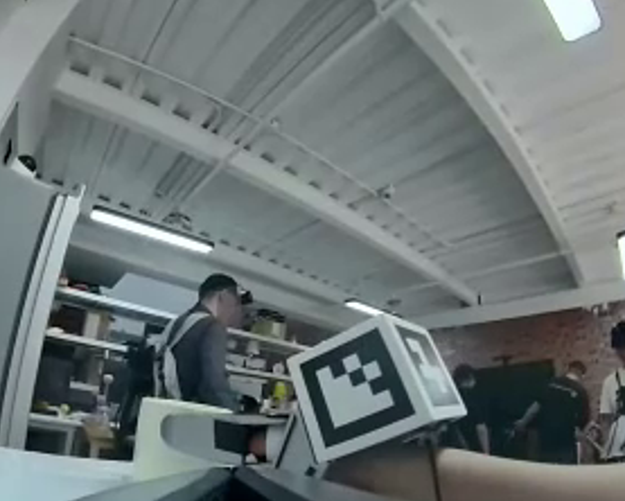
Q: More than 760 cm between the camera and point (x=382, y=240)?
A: no
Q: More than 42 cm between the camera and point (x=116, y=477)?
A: no
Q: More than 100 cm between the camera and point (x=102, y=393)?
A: yes
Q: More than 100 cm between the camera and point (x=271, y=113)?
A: yes
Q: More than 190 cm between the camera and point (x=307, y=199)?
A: yes
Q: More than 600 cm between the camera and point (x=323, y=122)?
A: no
